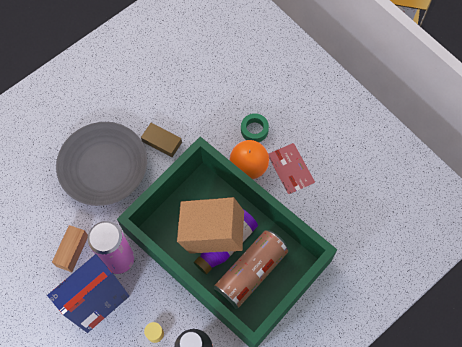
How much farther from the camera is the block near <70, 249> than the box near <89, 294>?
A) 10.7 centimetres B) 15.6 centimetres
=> B)
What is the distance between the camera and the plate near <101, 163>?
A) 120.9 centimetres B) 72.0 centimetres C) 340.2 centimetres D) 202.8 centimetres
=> A)
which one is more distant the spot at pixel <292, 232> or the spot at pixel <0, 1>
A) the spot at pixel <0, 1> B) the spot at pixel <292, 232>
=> A)
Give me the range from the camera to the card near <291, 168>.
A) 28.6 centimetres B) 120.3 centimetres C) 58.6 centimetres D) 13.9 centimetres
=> B)
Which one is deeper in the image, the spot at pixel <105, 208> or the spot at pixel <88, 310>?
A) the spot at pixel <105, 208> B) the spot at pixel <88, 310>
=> A)
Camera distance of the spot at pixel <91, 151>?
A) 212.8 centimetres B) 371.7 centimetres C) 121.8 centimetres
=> C)
